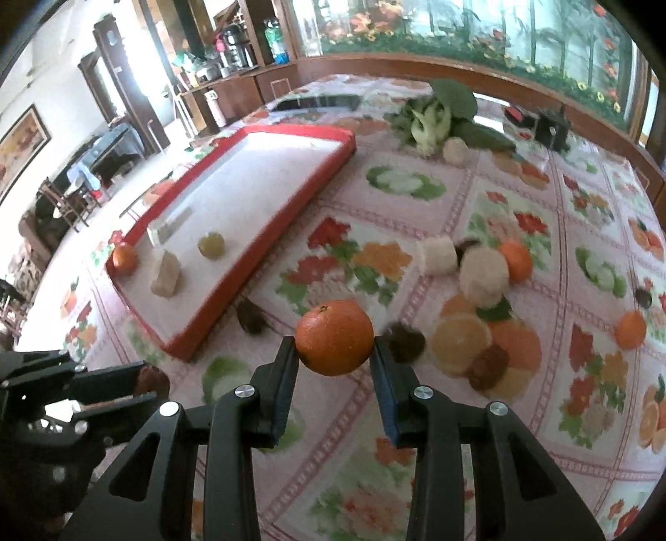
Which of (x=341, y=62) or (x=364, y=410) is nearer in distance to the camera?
(x=364, y=410)

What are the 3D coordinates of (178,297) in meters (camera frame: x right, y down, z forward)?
(-0.143, 0.019, 0.209)

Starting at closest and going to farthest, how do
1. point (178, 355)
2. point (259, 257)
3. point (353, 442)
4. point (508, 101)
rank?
point (353, 442) → point (178, 355) → point (259, 257) → point (508, 101)

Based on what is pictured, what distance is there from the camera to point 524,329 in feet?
0.477

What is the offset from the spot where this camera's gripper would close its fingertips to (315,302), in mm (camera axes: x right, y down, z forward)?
(-13, -18, 58)

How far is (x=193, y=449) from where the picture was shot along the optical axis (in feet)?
0.203

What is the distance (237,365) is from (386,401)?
0.411 ft

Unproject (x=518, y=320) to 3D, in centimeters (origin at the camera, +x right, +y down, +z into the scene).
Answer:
(13.9, 3.2, 15.0)

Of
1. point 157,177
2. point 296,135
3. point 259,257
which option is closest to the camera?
point 259,257

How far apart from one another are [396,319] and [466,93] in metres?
0.367

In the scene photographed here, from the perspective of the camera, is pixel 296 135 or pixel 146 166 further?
pixel 146 166

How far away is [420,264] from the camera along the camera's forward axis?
7.01 inches

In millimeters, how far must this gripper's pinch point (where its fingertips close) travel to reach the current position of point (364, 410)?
50

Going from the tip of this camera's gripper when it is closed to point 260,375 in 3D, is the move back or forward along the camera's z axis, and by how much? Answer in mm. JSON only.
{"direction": "back", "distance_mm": 38}

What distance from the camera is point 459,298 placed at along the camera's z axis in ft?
0.555

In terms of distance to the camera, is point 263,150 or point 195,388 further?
point 263,150

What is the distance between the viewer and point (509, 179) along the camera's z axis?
0.752 feet

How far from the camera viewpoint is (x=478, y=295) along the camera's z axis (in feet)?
0.500

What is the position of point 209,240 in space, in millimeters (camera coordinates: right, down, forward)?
(-111, -34, 214)

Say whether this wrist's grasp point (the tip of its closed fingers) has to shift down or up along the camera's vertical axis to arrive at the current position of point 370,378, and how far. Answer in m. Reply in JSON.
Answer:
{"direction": "down", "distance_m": 0.027}

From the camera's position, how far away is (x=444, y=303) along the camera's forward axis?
0.170 metres

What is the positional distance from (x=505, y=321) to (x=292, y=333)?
0.511 feet

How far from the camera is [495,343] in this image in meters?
0.146

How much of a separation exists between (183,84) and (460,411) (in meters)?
2.237

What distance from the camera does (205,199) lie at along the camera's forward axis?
288 mm

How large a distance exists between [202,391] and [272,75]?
1.551 metres

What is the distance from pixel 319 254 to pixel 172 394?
16.9 centimetres
